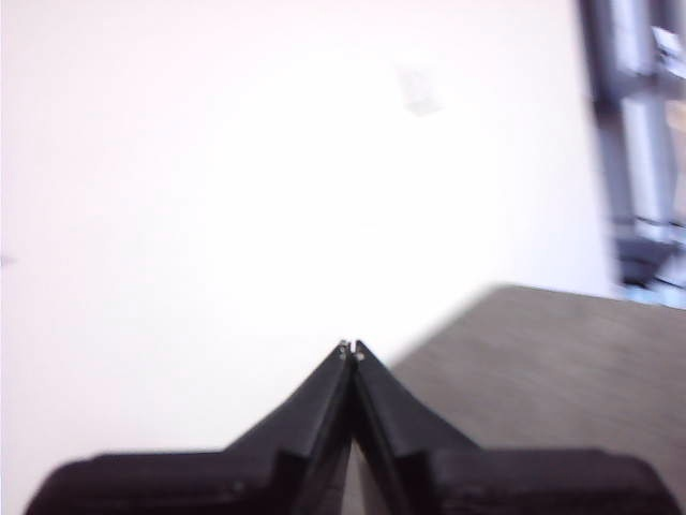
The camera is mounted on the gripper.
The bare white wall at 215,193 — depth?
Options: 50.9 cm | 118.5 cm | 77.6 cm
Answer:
77.6 cm
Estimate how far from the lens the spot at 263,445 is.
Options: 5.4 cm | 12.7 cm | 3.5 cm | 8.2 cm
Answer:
8.2 cm
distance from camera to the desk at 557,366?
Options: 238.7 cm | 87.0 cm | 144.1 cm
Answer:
87.0 cm
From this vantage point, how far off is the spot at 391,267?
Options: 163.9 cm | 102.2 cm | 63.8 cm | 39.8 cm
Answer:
102.2 cm
